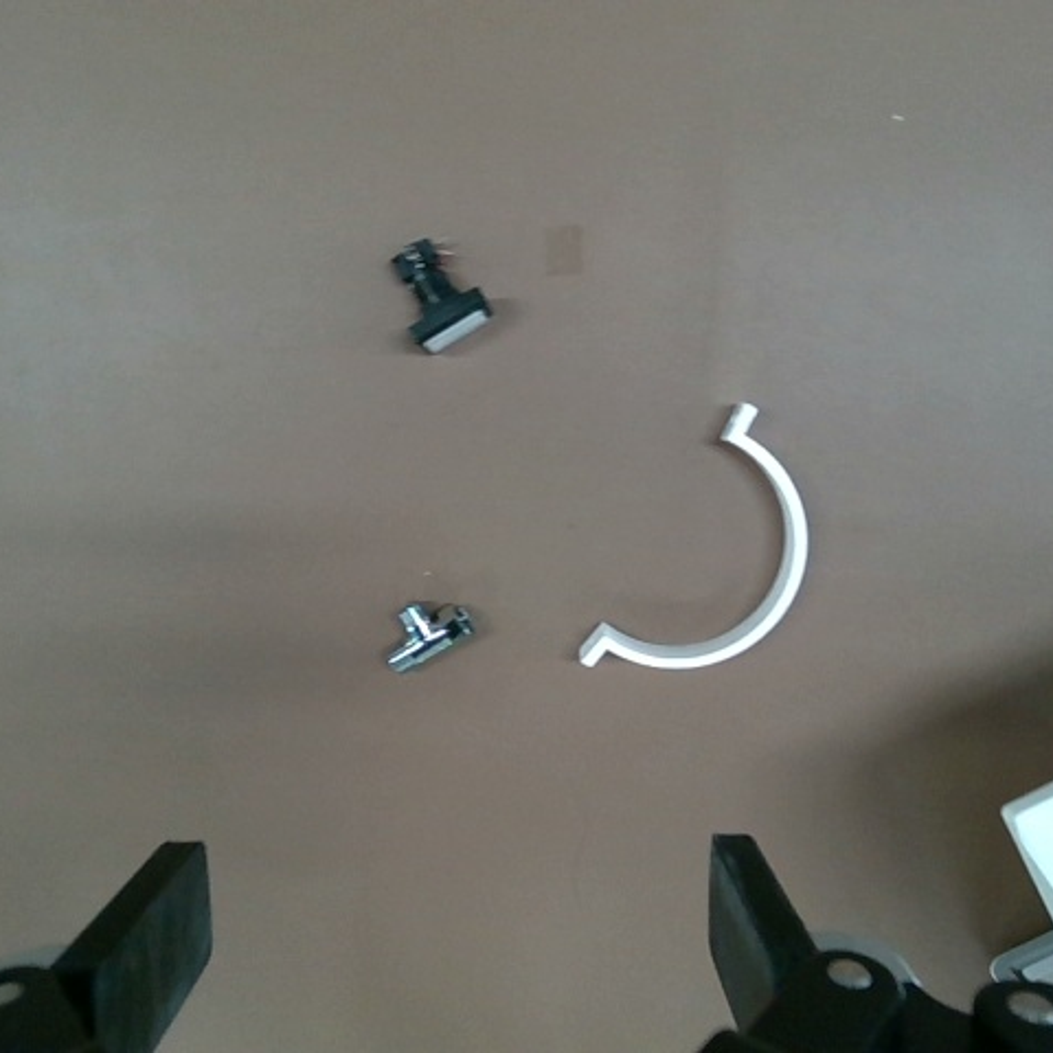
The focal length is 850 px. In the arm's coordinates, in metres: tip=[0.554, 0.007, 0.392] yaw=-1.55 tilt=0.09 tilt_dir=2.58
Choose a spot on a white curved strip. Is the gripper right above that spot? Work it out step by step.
White curved strip: pixel (606, 641)
Going straight down, the gripper lands at: (533, 530)
Error right in the image: about 0.047 m
Error up in the image: about -0.070 m
Image right, in the arm's axes = (cos(yaw), sin(yaw)) = (cos(-1.55), sin(-1.55)) = (0.021, -1.000)
Image up, in the arm's axes = (-sin(yaw), cos(yaw)) = (1.000, 0.021)
Move = error right * image right + error up * image up = 0.047 * (0.021, -1.000) + (-0.070) * (1.000, 0.021) = (-0.069, -0.048) m
New position = tip + move = (0.554, 0.007) + (-0.069, -0.048) = (0.485, -0.041) m
Length of the move = sqrt((-0.069)^2 + (-0.048)^2) = 0.084 m
Lined up (within 0.02 m)? 0.084 >= 0.02, so no
